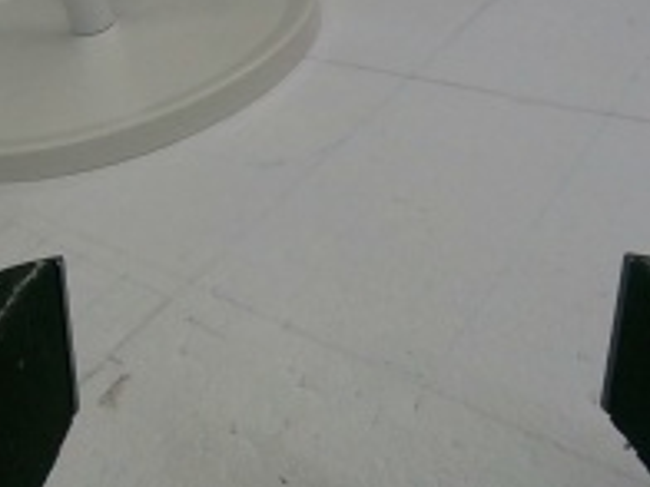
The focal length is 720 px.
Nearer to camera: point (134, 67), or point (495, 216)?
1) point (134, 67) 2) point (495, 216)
2)
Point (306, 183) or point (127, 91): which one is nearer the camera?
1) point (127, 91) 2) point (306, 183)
2)
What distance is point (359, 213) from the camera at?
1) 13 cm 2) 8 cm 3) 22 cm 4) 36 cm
3)
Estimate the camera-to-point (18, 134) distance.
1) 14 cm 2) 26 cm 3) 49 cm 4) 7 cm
2)
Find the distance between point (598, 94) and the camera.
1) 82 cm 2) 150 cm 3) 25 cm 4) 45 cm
3)
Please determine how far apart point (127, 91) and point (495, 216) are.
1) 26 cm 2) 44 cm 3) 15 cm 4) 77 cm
3)
